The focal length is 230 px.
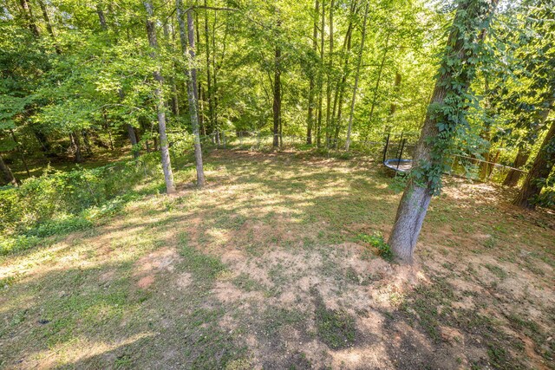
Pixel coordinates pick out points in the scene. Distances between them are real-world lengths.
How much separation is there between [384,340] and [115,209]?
27.7 feet

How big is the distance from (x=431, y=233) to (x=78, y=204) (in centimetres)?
1140

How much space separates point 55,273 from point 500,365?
317 inches

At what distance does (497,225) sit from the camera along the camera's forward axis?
664cm

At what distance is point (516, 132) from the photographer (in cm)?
679

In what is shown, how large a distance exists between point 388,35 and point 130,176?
45.2ft

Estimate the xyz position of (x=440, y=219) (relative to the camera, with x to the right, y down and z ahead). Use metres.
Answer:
(4.95, 1.05, 7.01)

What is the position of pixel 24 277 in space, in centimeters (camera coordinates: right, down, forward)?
(-527, 193, 482)

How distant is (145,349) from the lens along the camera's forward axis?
3.38m

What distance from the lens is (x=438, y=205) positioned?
7855 mm

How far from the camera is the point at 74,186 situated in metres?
7.98

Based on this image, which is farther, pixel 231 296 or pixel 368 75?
pixel 368 75

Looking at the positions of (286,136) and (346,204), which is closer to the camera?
(346,204)

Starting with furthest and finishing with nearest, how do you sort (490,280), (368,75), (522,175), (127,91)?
(368,75) > (522,175) > (127,91) > (490,280)

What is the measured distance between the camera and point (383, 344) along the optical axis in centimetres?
351

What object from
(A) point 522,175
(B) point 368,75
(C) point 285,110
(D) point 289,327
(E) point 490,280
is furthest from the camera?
(C) point 285,110

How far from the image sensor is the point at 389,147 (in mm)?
12352

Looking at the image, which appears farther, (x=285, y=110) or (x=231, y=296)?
(x=285, y=110)

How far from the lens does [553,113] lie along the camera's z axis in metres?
6.80

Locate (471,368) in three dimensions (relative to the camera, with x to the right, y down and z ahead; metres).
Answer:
(2.70, 2.56, 3.22)

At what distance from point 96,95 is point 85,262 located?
485cm

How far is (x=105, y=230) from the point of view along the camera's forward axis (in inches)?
261

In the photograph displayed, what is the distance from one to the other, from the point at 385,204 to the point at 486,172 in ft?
19.5
